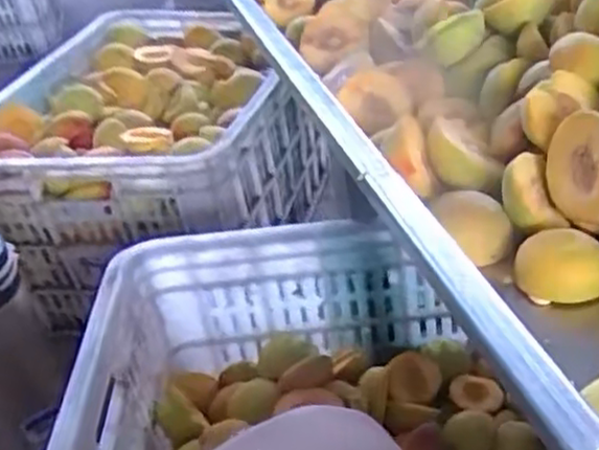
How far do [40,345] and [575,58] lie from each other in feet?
1.825

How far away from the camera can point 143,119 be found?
38.63 inches

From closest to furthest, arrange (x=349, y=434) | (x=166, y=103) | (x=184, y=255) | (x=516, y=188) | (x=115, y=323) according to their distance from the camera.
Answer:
(x=349, y=434) → (x=516, y=188) → (x=115, y=323) → (x=184, y=255) → (x=166, y=103)

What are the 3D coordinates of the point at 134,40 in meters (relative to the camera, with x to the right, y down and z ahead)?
(-0.223, -0.263, 1.216)

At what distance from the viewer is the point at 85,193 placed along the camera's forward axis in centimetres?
93.9

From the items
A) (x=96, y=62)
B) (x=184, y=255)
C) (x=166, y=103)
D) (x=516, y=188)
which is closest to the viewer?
(x=516, y=188)

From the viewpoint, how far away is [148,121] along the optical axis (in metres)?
0.983

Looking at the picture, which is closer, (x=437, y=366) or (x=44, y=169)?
(x=437, y=366)

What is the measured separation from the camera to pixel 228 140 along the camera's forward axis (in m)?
0.946

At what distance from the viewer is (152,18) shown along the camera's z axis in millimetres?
1272

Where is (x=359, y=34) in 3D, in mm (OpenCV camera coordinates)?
(58, -174, 718)

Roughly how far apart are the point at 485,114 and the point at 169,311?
0.360m

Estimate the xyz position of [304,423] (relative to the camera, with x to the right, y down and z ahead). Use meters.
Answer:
(0.003, 0.092, 0.355)

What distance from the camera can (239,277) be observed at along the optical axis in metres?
0.754

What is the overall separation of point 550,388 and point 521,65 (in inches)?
13.05

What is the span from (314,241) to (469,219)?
0.283m

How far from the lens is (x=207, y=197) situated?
89.7cm

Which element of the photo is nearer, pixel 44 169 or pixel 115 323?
pixel 115 323

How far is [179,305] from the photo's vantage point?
763mm

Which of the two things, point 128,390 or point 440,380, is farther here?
point 440,380

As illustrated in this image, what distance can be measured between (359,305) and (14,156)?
1.358 feet

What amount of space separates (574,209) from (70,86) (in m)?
0.791

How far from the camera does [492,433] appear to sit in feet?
2.302
